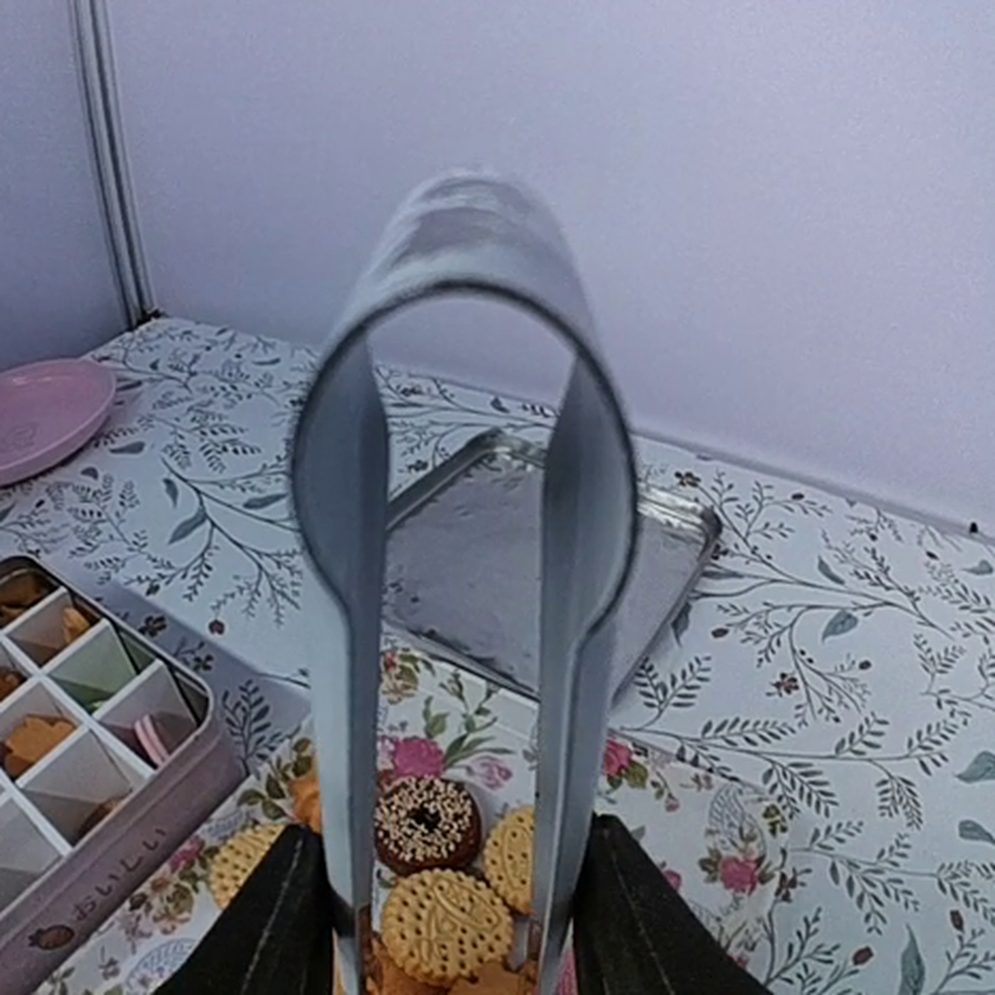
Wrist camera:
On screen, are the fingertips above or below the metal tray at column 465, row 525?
Below
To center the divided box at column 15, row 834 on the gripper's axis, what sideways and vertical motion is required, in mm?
172 to the left, then 142 down
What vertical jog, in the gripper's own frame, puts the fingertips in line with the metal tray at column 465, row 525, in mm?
129 down
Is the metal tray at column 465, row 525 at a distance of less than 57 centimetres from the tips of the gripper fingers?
Yep
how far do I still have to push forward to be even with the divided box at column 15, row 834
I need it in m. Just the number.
0.089
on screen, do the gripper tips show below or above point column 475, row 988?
Above
